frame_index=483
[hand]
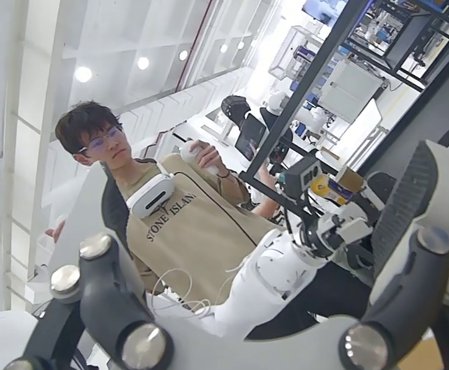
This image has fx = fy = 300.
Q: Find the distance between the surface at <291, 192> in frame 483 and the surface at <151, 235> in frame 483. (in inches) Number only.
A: 23
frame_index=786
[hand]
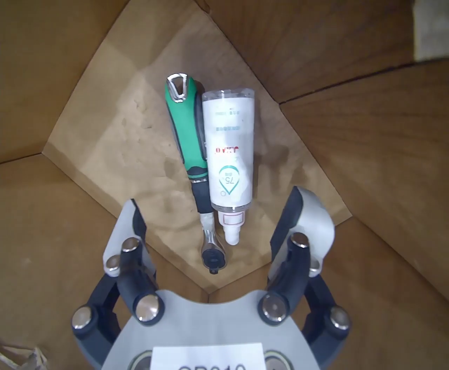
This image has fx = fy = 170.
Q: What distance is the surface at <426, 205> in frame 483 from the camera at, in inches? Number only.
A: 3
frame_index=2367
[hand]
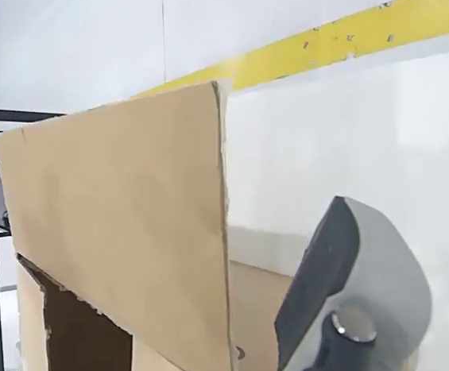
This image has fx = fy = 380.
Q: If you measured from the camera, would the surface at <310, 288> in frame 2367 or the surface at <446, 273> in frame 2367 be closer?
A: surface at <310, 288> in frame 2367
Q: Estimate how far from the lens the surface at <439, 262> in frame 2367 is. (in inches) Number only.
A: 10
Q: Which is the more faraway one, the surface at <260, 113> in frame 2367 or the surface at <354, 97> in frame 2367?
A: surface at <260, 113> in frame 2367
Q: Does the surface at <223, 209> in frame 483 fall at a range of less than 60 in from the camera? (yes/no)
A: Yes
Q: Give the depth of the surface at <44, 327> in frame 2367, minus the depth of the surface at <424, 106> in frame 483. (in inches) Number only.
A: -18
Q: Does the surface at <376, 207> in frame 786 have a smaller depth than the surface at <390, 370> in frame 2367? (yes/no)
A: No
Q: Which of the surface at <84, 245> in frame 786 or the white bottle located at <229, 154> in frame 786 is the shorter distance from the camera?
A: white bottle located at <229, 154> in frame 786
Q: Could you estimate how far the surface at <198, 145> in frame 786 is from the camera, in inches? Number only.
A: 6
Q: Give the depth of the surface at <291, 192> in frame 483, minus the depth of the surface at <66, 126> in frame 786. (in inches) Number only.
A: 12
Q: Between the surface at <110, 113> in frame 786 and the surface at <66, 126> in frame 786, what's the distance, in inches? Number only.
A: 2
